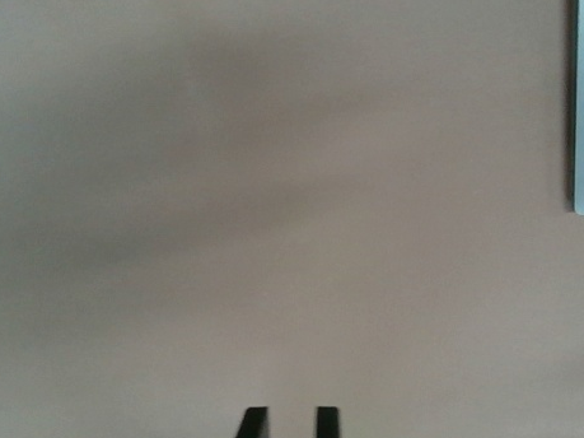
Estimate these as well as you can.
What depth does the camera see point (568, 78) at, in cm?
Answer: 37.5 cm
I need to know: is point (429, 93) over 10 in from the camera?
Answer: yep
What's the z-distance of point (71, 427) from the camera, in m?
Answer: 0.567 m
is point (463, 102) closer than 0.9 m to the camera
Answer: yep
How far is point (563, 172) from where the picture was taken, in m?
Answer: 0.414 m
